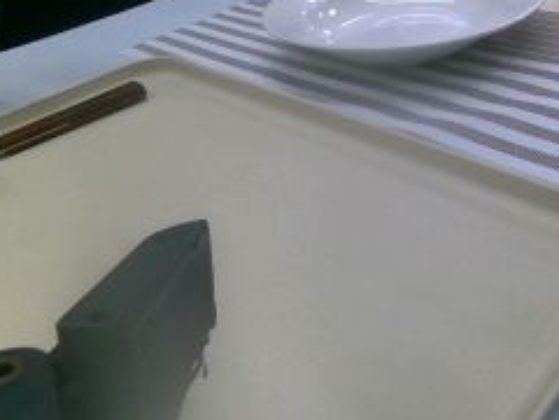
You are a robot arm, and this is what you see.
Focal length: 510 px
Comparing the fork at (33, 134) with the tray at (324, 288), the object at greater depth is the fork.
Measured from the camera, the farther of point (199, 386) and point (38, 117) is point (38, 117).
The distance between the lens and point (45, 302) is 22.8 cm.
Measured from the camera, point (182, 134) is 32.7 cm away.
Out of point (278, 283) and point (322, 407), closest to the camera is point (322, 407).
